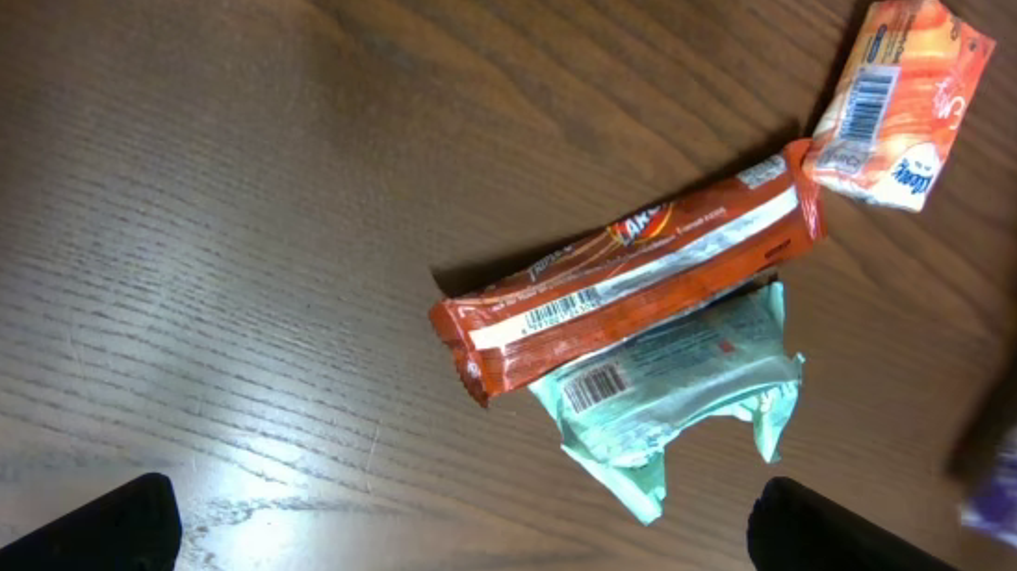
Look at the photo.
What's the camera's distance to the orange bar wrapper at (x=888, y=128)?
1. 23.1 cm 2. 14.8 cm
1
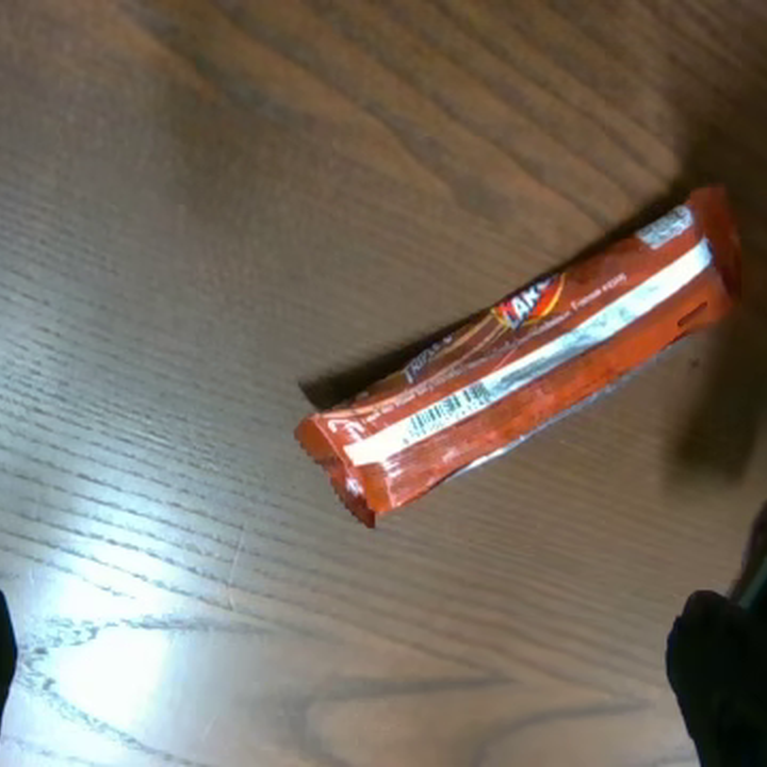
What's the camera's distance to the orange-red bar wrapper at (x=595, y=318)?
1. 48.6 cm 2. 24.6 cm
2
